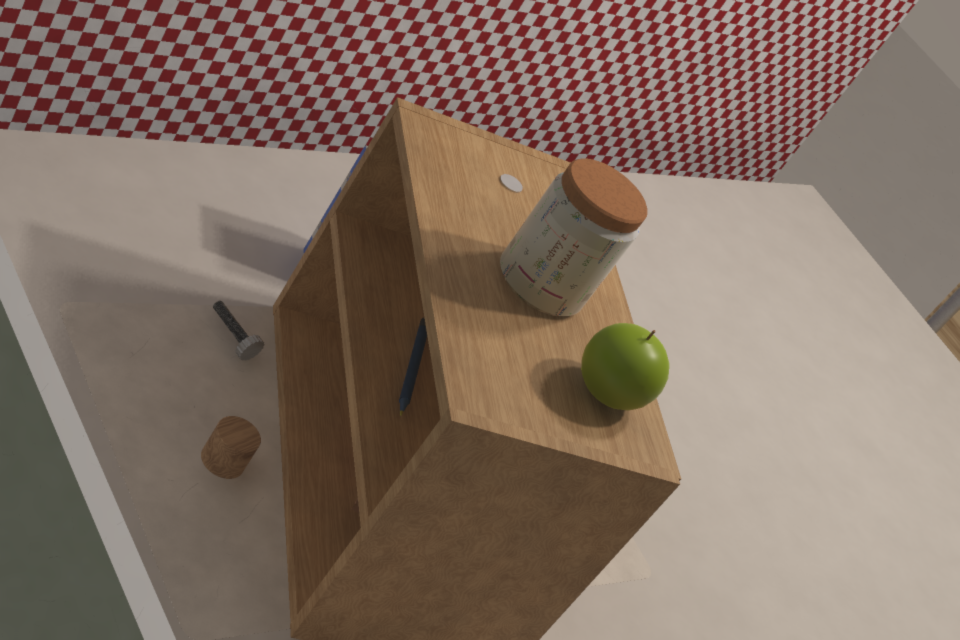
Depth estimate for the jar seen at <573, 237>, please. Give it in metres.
Approx. 1.23m.
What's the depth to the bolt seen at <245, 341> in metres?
Approx. 1.48m.
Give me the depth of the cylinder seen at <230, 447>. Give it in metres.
Approx. 1.34m.
